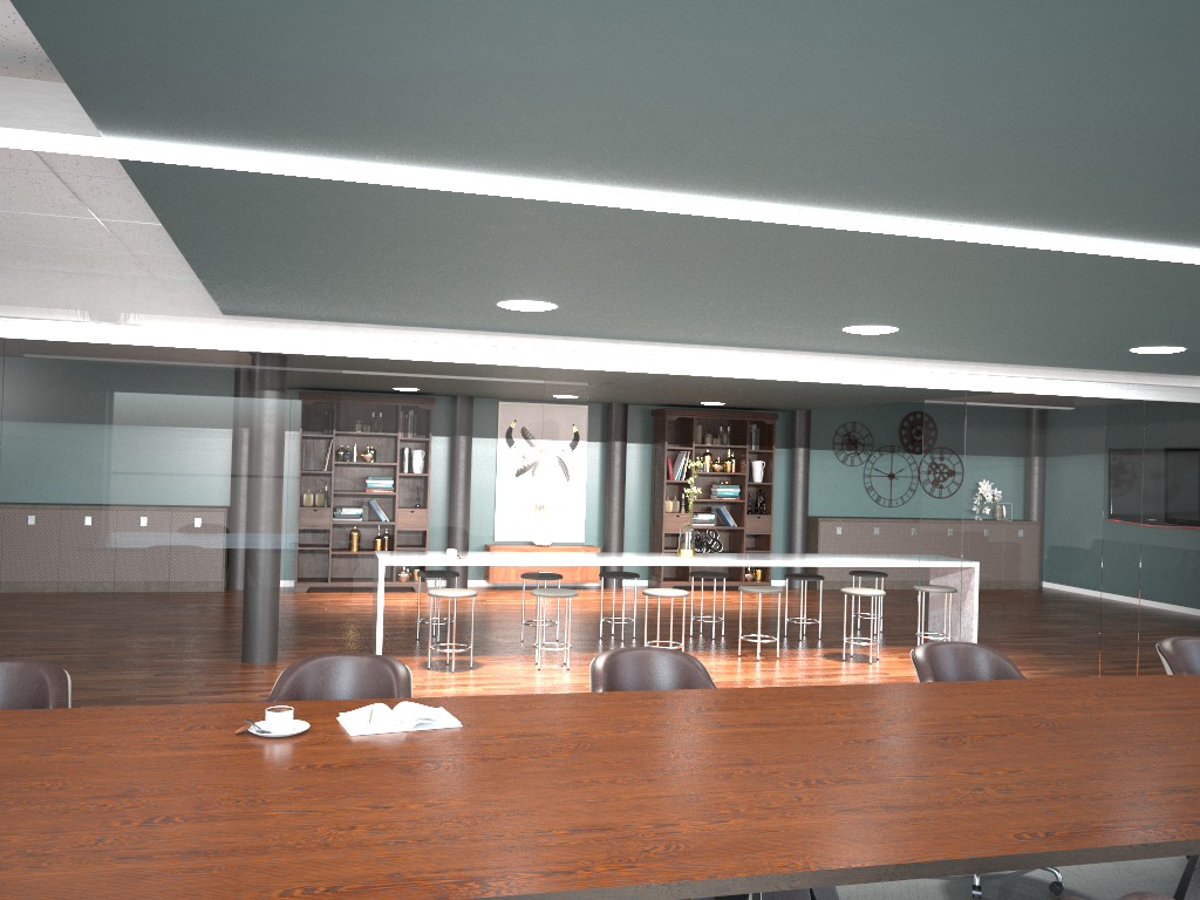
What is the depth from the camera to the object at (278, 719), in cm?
256.0
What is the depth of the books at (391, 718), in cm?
268.4
